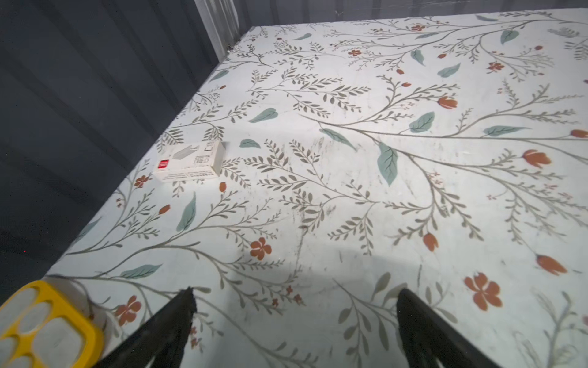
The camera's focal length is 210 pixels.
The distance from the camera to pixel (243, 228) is 15cm.
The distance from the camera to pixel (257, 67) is 28cm.
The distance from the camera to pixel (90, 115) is 23cm.
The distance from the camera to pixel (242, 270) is 13cm.
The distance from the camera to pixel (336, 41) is 28cm.
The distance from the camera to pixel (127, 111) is 26cm.
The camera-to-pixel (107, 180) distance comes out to 25cm.
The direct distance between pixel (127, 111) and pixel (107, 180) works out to 9cm.
